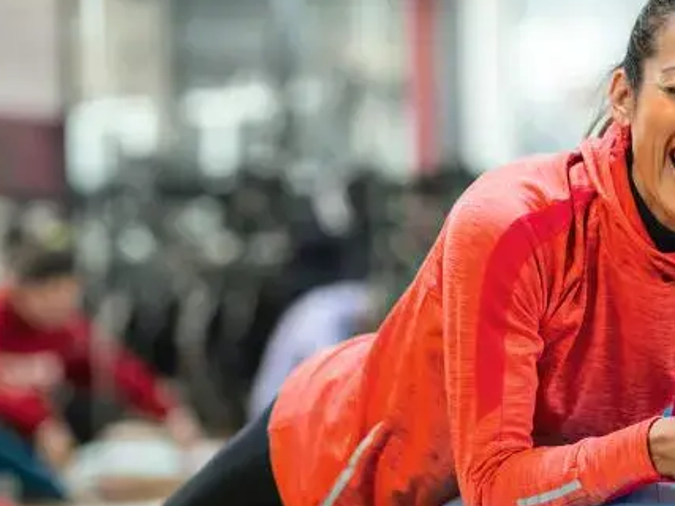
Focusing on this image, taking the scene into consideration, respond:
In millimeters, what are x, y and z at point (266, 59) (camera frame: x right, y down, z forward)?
(-311, -848, 7729)

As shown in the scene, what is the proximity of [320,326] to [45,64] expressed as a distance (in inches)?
63.0

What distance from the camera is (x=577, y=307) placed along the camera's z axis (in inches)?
75.5

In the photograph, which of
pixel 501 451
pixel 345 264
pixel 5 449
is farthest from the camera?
pixel 345 264

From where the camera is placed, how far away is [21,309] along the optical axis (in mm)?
6424

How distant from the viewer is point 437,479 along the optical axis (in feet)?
6.68

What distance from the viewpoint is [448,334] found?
1.87 metres

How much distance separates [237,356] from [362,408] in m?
5.27

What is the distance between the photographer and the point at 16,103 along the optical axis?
6737mm

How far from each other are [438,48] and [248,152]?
1283 mm

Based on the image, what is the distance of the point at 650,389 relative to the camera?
6.53 ft

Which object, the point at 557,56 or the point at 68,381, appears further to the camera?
the point at 557,56

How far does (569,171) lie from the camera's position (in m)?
1.97

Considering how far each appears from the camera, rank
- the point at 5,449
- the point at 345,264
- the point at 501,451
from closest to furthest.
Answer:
the point at 501,451
the point at 5,449
the point at 345,264

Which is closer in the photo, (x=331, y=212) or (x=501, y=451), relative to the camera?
(x=501, y=451)

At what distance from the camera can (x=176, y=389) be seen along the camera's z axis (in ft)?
24.1

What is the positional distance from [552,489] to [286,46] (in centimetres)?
608

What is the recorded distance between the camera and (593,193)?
193 centimetres

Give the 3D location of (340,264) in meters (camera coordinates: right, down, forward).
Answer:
(0.01, 0.05, 7.48)

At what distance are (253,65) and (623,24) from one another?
6.20ft

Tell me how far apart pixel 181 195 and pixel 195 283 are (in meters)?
0.37

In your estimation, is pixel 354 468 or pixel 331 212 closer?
pixel 354 468

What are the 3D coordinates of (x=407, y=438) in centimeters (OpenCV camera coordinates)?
(8, 21, 201)
